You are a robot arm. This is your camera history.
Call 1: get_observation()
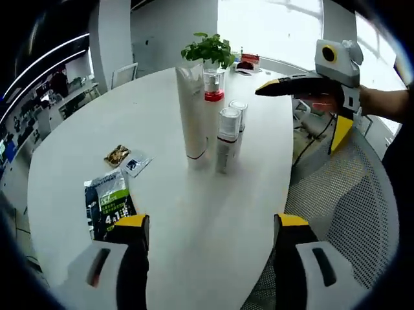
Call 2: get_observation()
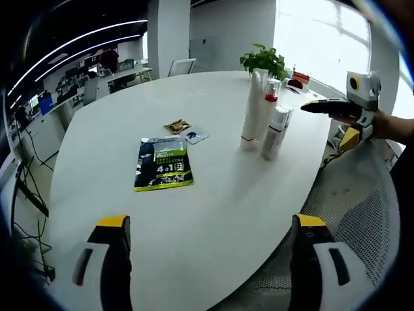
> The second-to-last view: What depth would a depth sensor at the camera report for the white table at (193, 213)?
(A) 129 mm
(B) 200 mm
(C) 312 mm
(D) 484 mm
B
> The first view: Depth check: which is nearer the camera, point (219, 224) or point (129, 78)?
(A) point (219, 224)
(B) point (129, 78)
A
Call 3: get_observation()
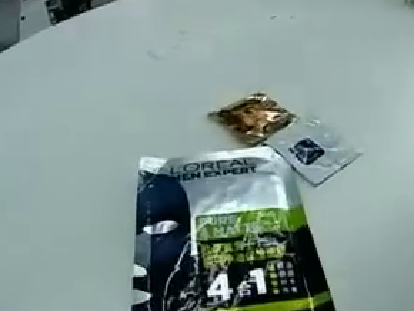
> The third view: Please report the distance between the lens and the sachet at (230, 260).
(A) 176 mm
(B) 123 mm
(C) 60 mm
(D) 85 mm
A
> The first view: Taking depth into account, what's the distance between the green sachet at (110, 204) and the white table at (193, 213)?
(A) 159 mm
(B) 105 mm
A
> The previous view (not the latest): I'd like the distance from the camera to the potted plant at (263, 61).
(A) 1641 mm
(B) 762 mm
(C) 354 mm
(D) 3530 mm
B
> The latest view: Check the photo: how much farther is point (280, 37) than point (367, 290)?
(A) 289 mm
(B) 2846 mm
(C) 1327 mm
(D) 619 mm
A
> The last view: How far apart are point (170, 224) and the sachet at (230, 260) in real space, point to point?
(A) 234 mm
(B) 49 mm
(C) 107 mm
B
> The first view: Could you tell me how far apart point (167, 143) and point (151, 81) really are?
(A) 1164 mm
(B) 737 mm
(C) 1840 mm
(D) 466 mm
B
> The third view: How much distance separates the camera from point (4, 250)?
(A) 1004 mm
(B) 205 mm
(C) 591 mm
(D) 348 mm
B
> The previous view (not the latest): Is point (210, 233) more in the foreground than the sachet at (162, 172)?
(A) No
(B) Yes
B
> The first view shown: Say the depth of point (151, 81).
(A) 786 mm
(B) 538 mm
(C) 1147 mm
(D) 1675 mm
A
